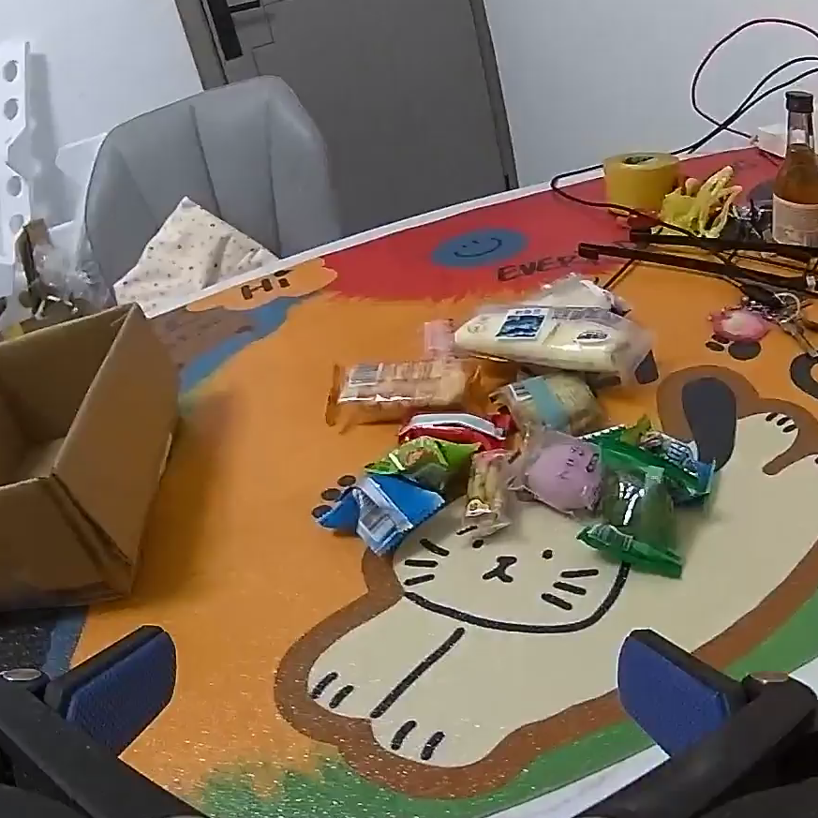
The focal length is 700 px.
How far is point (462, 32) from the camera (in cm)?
187.8
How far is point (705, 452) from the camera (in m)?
0.38
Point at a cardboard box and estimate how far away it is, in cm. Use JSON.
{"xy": [24, 491], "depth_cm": 33.4}
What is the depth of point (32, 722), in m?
0.07
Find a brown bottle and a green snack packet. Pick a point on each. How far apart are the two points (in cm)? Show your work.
Brown bottle: at (800, 195), depth ~ 49.8 cm
Green snack packet: at (639, 533), depth ~ 32.3 cm
Gap across the image ~ 35.3 cm
Depth gap = 49.8 - 32.3 = 17.5 cm
Distance = sqrt(gap across the image**2 + depth gap**2) = sqrt(35.3**2 + 17.5**2) = 39.4 cm
